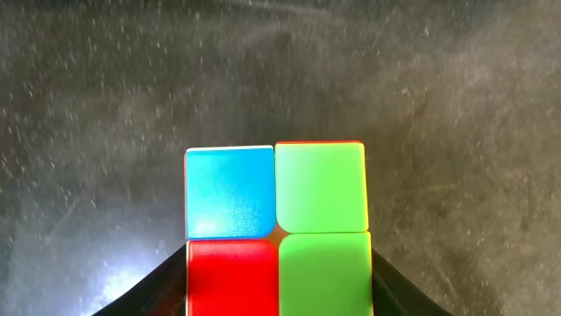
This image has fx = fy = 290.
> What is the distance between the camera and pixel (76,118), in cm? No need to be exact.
16 centimeters.
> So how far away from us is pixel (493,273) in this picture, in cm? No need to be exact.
18 centimeters.
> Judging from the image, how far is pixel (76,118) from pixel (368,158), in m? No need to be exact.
0.17 meters.
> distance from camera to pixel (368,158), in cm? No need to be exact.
18 centimeters.
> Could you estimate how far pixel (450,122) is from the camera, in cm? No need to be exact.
19 centimeters.
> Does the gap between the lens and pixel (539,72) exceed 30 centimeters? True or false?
False.
